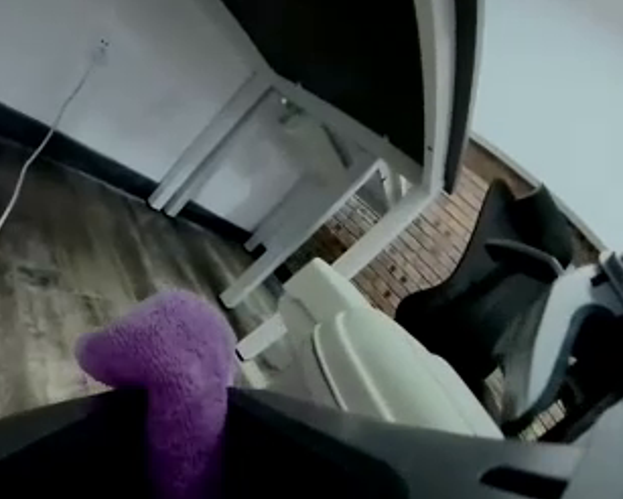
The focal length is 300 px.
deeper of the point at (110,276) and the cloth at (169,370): point at (110,276)
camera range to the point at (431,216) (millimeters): 1807
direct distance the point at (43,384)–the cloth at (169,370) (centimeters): 41.3
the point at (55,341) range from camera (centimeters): 35.8
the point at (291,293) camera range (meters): 0.188
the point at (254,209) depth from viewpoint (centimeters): 165.8
